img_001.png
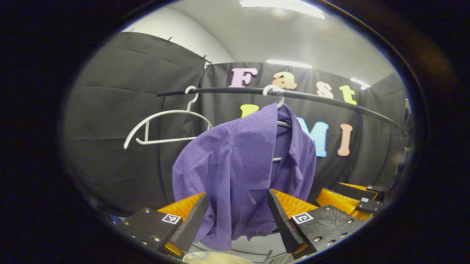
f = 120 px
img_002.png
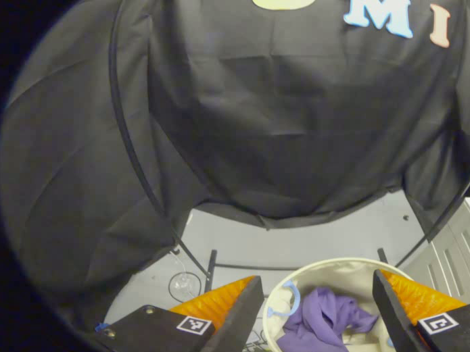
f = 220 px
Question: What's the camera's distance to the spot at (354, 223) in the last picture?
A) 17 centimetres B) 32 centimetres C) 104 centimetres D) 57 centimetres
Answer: C

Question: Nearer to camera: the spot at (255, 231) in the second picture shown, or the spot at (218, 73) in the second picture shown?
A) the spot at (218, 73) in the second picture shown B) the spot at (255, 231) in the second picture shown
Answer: A

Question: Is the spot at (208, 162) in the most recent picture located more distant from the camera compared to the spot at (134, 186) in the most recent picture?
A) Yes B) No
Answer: A

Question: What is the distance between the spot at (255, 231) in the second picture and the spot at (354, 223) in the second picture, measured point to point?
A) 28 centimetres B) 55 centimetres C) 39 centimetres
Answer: B

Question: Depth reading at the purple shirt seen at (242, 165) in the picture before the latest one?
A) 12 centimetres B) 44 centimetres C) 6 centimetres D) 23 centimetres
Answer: D

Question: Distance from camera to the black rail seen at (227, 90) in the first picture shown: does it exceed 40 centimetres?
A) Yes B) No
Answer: B

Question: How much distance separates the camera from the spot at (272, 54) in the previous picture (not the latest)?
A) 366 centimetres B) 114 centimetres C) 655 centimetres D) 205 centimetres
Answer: D

